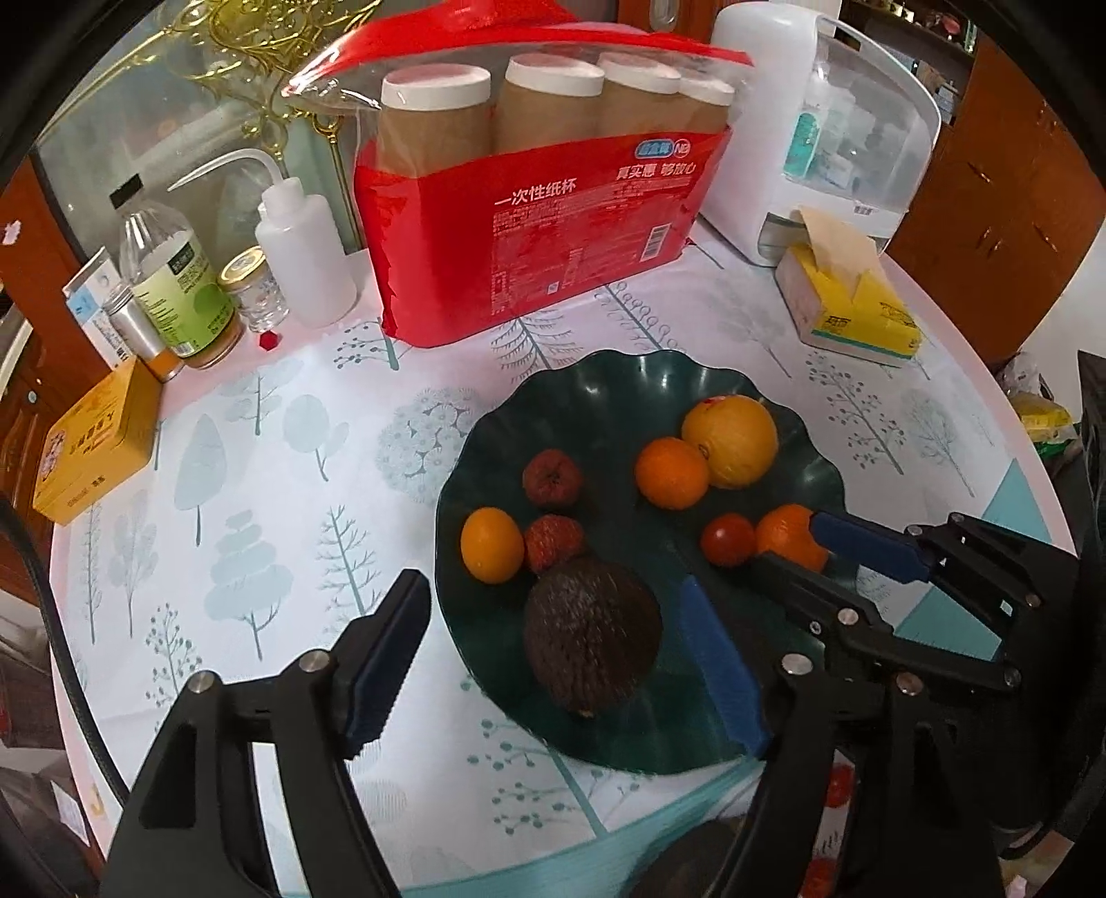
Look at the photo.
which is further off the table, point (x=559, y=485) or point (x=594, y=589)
point (x=594, y=589)
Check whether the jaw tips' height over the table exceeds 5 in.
no
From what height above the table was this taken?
about 9 in
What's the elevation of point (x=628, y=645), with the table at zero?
about 2 in
